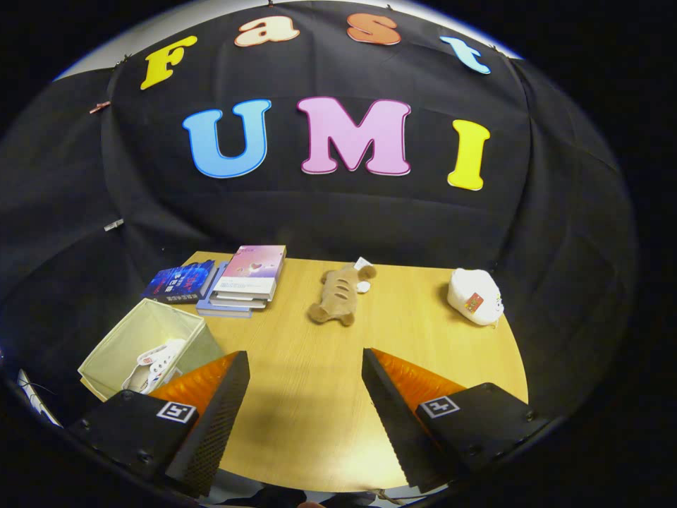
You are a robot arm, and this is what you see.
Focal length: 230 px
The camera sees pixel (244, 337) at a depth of 50.7 cm.
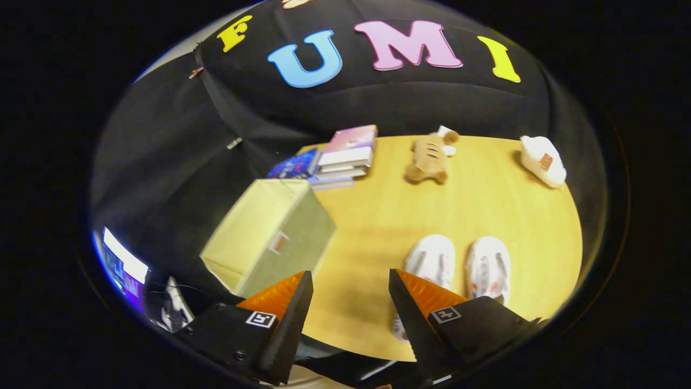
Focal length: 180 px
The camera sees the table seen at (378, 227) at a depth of 42.3 cm.
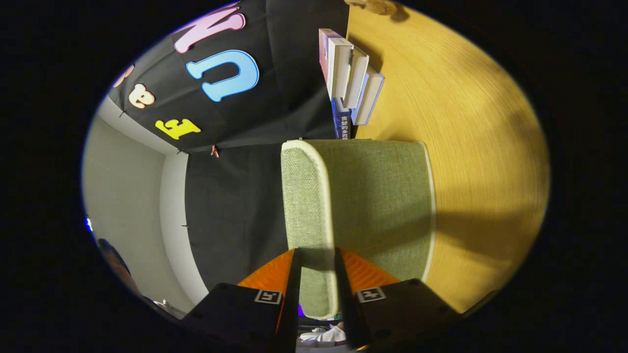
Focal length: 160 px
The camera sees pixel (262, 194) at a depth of 102.6 cm.
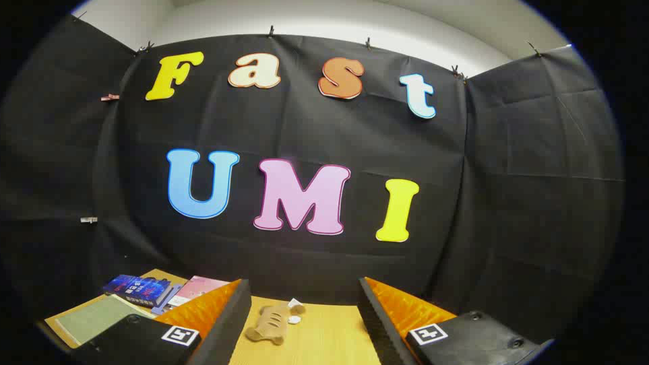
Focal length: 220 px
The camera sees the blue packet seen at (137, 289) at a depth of 46.3 cm.
